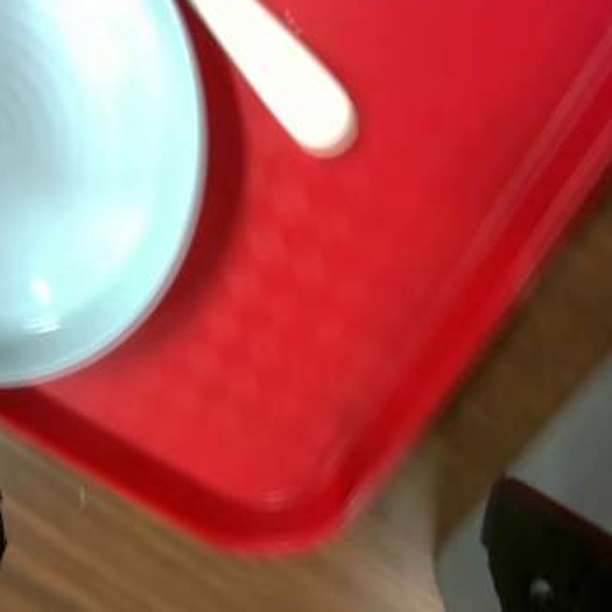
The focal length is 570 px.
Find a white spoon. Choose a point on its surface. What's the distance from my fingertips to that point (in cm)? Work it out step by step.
Where the fingertips would meet: at (239, 503), depth ≈ 9.5 cm
White spoon: at (303, 94), depth ≈ 18.6 cm
Ahead = object depth − fingertip depth = 18.6 − 9.5 = 9.1 cm
Right of the fingertips ≈ 2.1 cm
Down from the fingertips ≈ -10.0 cm
Total distance = √(ahead² + right² + down²) = √(9.1² + 2.1² + (-10.0)²) = 13.7 cm
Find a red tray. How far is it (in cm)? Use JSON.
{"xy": [248, 417], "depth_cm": 22.8}
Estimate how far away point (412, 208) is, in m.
0.20
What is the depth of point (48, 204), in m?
0.22
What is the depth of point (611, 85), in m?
0.17
